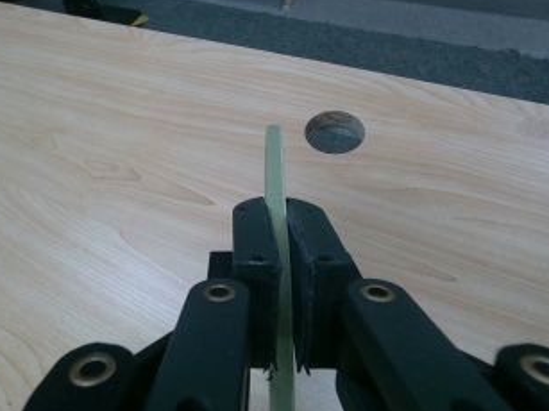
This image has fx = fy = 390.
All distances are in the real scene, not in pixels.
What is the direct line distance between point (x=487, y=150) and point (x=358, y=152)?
Approx. 9.6 cm.
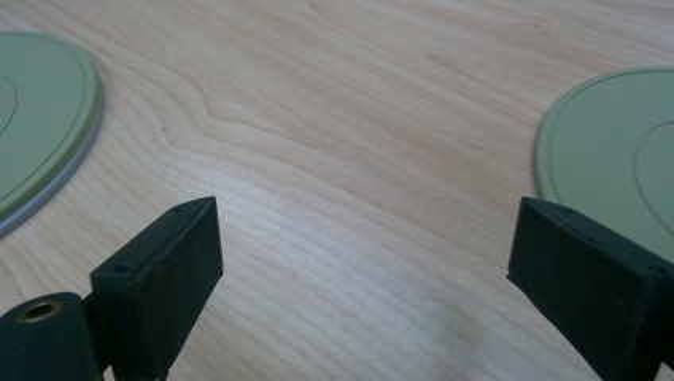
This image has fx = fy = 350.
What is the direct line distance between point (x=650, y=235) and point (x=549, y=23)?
Approx. 14.6 cm.
